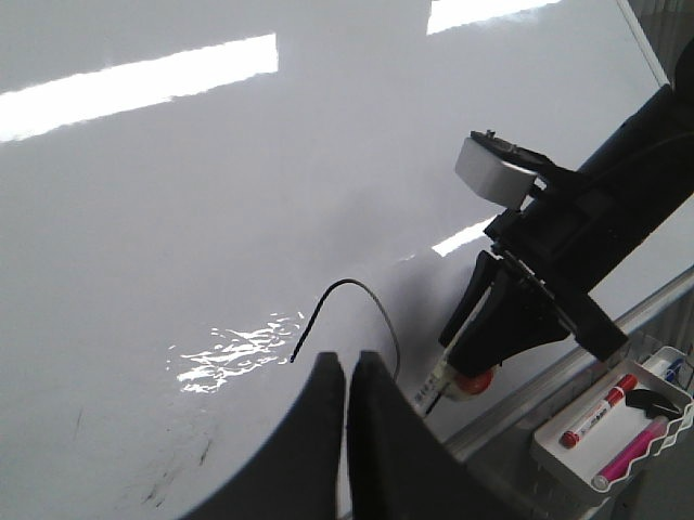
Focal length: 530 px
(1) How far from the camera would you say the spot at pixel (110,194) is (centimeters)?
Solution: Maybe 31.6 centimeters.
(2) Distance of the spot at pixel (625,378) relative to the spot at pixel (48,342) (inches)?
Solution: I get 24.3 inches.
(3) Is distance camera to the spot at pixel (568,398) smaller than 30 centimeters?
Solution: No
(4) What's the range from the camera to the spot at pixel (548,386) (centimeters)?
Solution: Depth: 43.9 centimeters.
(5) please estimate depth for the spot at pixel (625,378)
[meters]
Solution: It's roughly 0.643 meters from the lens.
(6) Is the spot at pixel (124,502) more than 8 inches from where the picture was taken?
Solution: Yes
